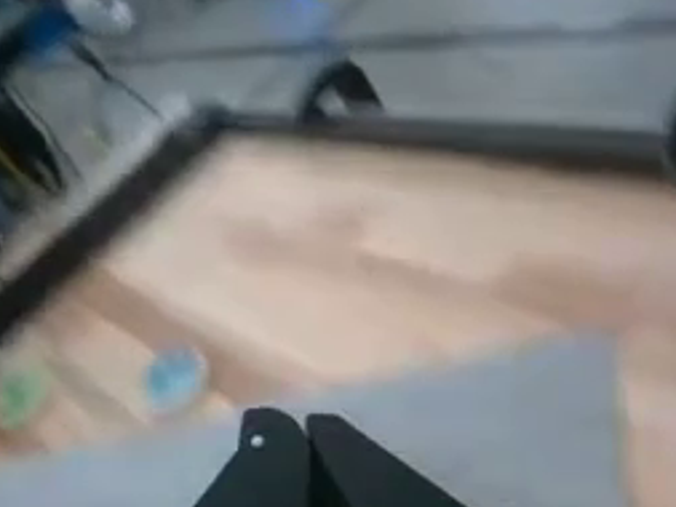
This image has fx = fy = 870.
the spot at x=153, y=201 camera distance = 832 millimeters
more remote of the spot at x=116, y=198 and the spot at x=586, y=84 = The spot at x=586, y=84
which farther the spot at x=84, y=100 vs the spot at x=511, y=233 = The spot at x=84, y=100
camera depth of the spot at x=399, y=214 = 589 millimeters
